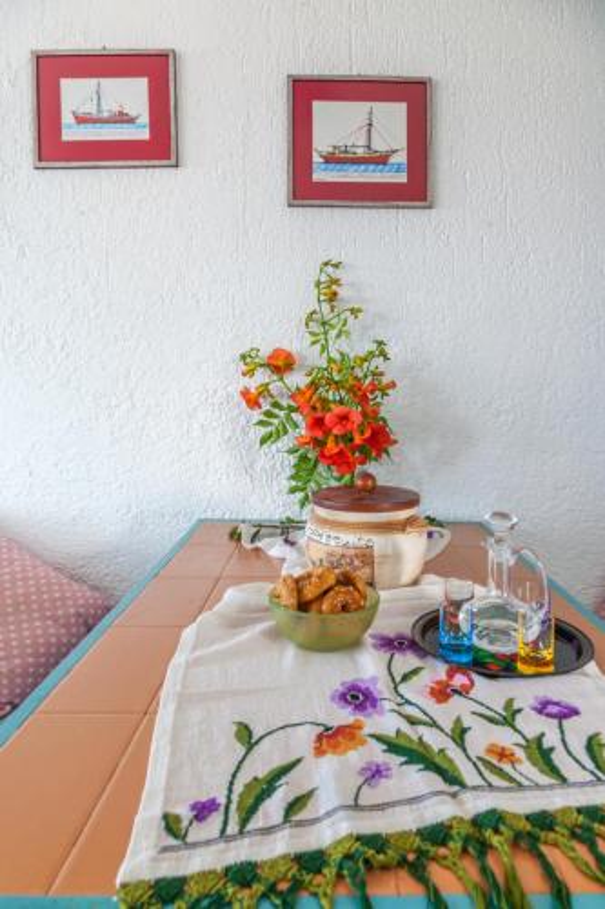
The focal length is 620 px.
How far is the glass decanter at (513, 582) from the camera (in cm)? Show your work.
Edge pixels: (508, 512), (508, 670)
Physical span ≈ 20.3 cm
Apparent span = 670 - 512 = 158 px
Depth = focal length * physical span / apparent span = 620 * 20.3 / 158 = 79.7 cm
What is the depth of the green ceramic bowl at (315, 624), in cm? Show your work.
Edge pixels: (270, 613), (377, 613)
Physical span ≈ 12.4 cm
Apparent span = 377 - 270 = 107 px
Depth = focal length * physical span / apparent span = 620 * 12.4 / 107 = 71.9 cm
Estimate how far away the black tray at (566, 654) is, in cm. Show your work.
Edge pixels: (412, 638), (595, 651)
Physical span ≈ 22.1 cm
Apparent span = sqrt((595 - 412)^2 + (651 - 638)^2) = 183 px
Depth = focal length * physical span / apparent span = 620 * 22.1 / 183 = 74.9 cm
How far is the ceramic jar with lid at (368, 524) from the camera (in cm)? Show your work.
Edge pixels: (311, 500), (444, 549)
Physical span ≈ 20.7 cm
Apparent span = sqrt((444 - 311)^2 + (549 - 500)^2) = 142 px
Depth = focal length * physical span / apparent span = 620 * 20.7 / 142 = 90.4 cm
